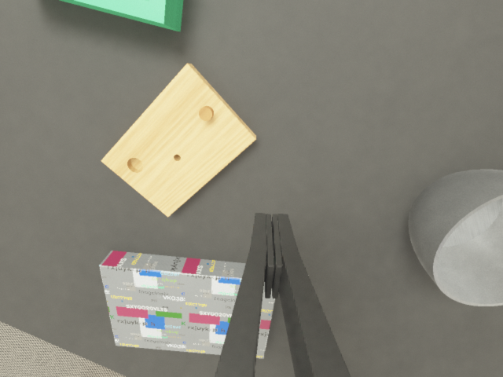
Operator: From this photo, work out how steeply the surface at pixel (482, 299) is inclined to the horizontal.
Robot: About 89°
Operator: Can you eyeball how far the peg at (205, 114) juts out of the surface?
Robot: About 0.007 metres
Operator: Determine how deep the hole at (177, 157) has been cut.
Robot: About 0.010 metres
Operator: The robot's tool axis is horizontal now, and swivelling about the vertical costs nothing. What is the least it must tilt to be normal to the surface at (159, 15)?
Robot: About 90°
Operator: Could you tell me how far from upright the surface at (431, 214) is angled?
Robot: About 6°
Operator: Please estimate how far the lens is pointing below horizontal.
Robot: About 65°
